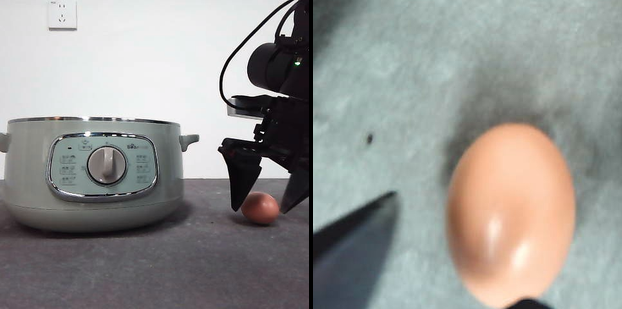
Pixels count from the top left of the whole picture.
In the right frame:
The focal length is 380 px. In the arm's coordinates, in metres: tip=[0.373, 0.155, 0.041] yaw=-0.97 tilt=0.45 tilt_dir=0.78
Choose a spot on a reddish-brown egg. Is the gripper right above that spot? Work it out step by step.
Reddish-brown egg: at (509, 214)
Where the gripper would land: (525, 219)
Offset right in the picture ≈ -0.004 m
Offset up in the picture ≈ 0.003 m
Picture right, in the arm's axes = (cos(yaw), sin(yaw)) = (cos(-0.97), sin(-0.97)) = (0.565, -0.825)
Picture up, in the arm's axes = (-sin(yaw), cos(yaw)) = (0.825, 0.565)
Move = offset right · picture right + offset up · picture up = -0.004 · (0.565, -0.825) + 0.003 · (0.825, 0.565) = (0.000, 0.005) m
Target = tip + move = (0.373, 0.155) + (0.000, 0.005) = (0.373, 0.160) m
Distance to move = √(0.000² + 0.005²) = 0.005 m
Lined up (within 0.02 m)? 0.005 < 0.02, so yes
